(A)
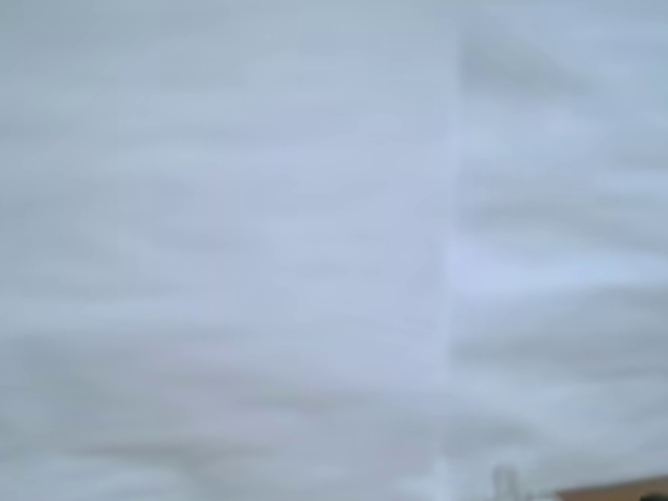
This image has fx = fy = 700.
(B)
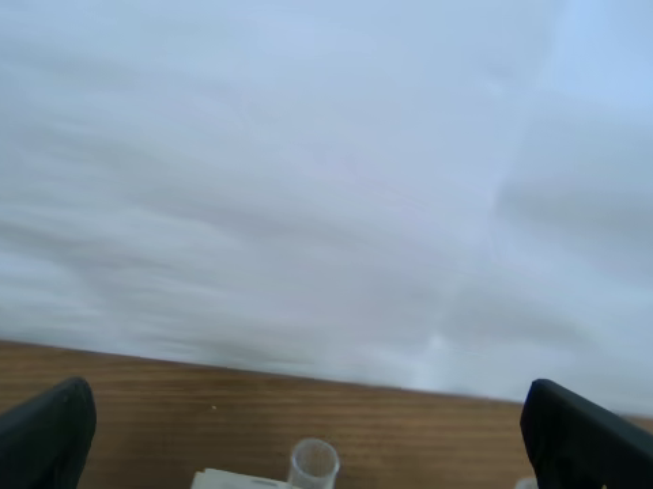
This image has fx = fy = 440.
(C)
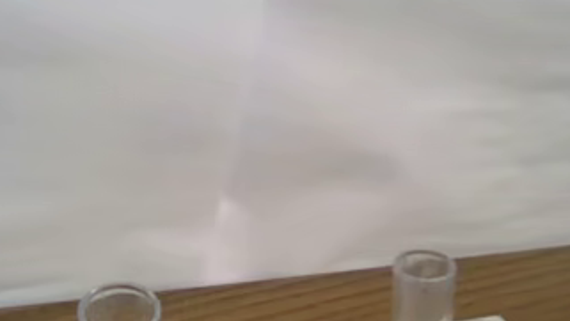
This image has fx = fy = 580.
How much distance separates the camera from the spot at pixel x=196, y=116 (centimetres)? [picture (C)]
29.0
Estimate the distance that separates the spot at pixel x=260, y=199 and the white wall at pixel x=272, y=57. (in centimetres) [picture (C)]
8.4
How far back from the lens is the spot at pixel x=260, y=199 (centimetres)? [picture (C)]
33.0
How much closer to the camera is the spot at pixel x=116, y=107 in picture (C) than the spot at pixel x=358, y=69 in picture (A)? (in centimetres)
32.3
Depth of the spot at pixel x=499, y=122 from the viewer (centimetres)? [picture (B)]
23.6
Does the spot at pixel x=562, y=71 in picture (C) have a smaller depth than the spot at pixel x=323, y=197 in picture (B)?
No
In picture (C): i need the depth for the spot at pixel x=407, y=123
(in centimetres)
35.1
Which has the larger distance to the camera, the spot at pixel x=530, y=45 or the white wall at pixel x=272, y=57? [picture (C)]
spot at pixel x=530, y=45
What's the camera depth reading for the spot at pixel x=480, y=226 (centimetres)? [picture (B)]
26.9
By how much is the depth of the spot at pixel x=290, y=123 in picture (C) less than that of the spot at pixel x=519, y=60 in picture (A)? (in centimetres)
31.2
